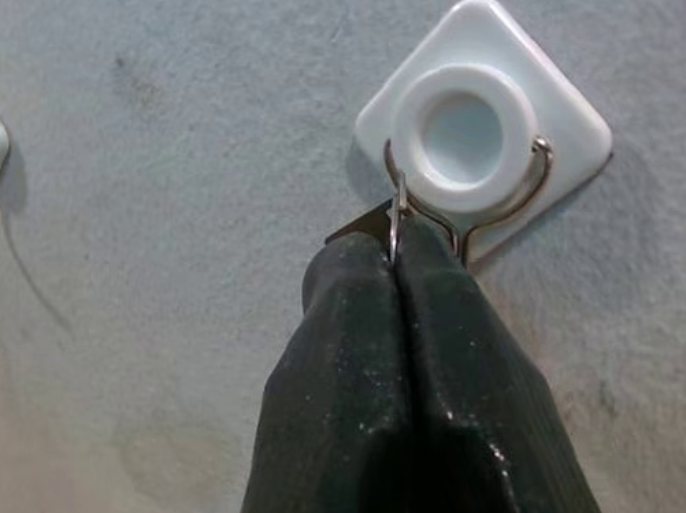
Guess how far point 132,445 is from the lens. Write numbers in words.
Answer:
nine inches
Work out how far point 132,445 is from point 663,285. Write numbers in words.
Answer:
eight inches
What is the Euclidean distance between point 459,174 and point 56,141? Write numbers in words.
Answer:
six inches
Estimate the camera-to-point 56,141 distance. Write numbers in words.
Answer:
eight inches
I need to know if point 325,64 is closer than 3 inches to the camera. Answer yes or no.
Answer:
no
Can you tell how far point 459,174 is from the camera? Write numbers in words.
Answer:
five inches
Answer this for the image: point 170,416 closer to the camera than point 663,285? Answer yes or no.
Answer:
no
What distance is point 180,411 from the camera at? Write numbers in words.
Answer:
eight inches
